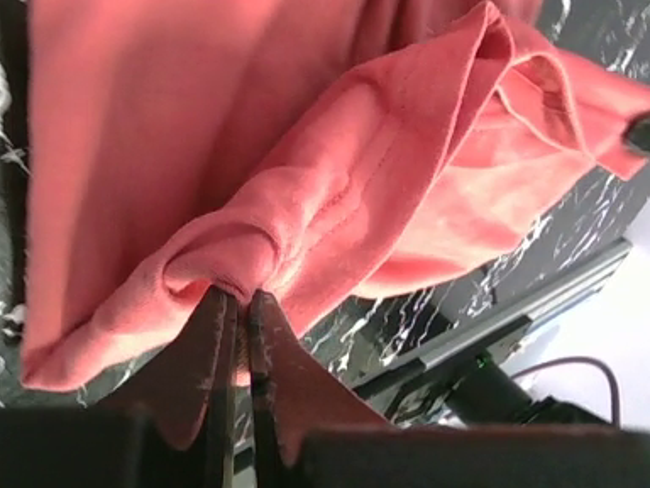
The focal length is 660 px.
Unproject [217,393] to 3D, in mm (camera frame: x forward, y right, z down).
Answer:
(85, -14, 19)

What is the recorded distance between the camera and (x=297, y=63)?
0.733 feet

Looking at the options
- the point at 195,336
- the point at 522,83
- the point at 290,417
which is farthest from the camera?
the point at 522,83

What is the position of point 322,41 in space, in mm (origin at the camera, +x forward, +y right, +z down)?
(225, -1, -70)

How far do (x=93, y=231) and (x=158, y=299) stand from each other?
0.202 feet

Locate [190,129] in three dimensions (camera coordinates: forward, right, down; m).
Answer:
(0.211, -0.044, -0.037)

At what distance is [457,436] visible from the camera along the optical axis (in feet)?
0.112

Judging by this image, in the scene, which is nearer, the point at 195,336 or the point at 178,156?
the point at 195,336

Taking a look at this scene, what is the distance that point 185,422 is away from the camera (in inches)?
2.84

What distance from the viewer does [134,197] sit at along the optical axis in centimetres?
21.2

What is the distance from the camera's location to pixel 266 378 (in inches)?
3.57

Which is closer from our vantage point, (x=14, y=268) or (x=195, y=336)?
(x=195, y=336)

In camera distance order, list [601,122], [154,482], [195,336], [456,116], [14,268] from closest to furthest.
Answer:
1. [154,482]
2. [195,336]
3. [456,116]
4. [14,268]
5. [601,122]

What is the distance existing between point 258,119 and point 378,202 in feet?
0.188

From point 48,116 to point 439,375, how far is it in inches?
19.56

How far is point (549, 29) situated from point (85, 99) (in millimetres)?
255

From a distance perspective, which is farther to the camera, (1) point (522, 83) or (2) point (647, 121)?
(2) point (647, 121)

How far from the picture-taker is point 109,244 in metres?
0.216

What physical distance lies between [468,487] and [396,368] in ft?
1.805

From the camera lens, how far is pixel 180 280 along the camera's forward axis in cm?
14.9

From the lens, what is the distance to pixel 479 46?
20.5 centimetres

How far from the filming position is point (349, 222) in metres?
0.196

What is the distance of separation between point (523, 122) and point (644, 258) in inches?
25.81
